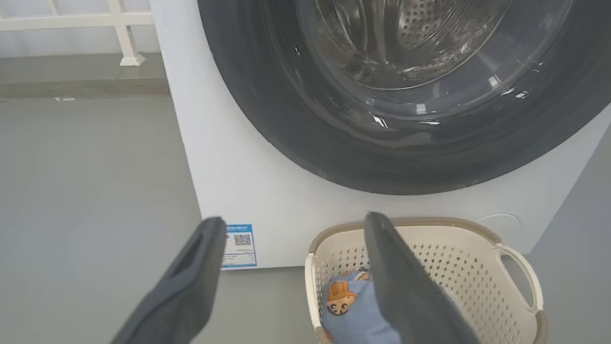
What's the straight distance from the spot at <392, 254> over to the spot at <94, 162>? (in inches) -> Around 35.5 in.
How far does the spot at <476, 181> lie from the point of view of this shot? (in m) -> Its depth is about 0.459 m.
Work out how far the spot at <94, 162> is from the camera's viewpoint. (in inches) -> Roughly 32.4 in.
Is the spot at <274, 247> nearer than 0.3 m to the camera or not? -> no
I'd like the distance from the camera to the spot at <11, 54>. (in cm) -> 104.9 cm from the camera.
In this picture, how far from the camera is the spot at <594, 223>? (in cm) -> Around 71.4 cm.
